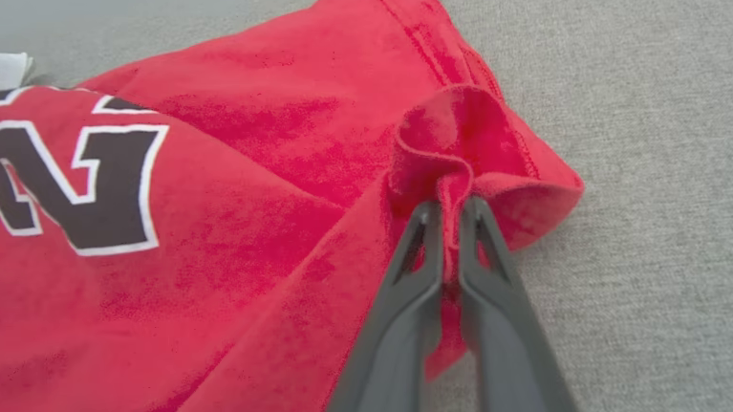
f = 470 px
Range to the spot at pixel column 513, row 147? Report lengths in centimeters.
13.6 centimeters
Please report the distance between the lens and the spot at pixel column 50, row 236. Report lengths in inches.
6.9 inches
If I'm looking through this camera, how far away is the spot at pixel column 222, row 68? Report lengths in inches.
8.2 inches
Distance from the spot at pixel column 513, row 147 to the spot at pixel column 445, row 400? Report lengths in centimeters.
7.3 centimeters
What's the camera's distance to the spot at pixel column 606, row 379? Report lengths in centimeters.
11.9 centimeters
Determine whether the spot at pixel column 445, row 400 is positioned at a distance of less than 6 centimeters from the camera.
no
